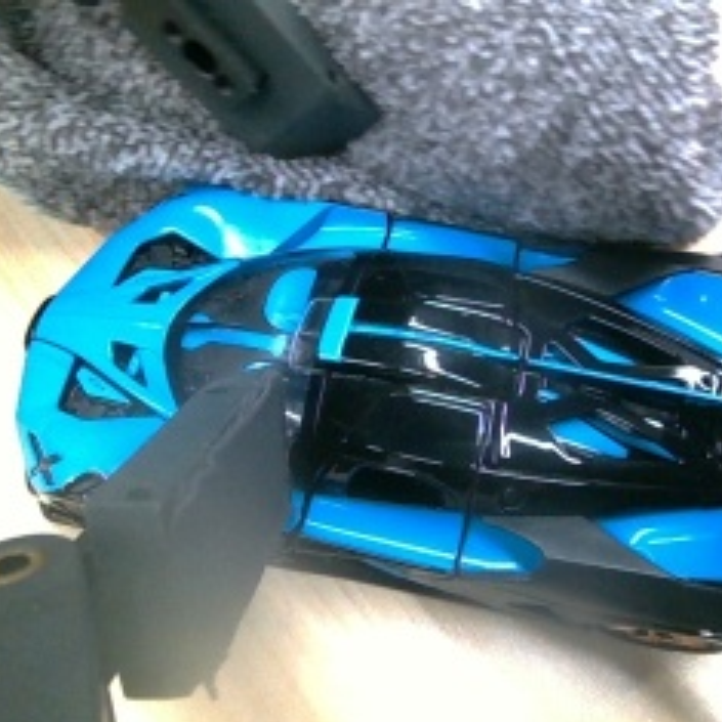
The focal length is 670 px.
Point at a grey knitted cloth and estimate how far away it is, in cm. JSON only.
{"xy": [557, 130], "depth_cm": 10.6}
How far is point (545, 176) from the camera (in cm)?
11.1
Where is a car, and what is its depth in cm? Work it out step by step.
Position in the image: (529, 376)
Endpoints: (446, 592), (477, 230)
Apparent size = √((477 - 446)² + (592 - 230)²) = 363 px
Real size ≈ 6.3 cm
Distance from the camera = focal length · real size / apparent size = 670 · 6.3 / 363 = 11.6 cm
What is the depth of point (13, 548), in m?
0.062
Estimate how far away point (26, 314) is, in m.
0.144
